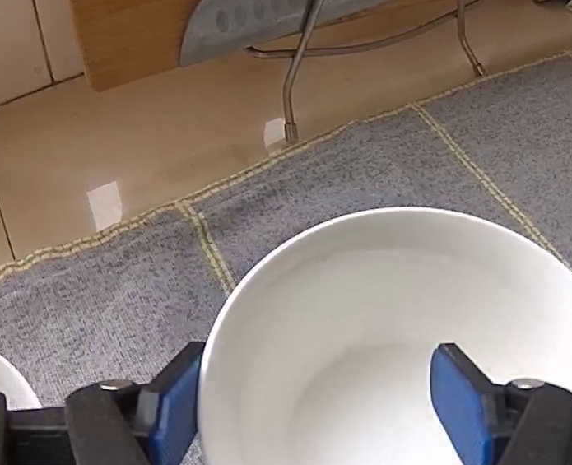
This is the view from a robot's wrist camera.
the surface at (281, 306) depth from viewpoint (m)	0.162
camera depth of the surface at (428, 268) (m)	0.174
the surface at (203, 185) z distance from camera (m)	0.317
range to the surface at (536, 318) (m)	0.164
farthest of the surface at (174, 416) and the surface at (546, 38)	surface at (546, 38)
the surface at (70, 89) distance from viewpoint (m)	0.366
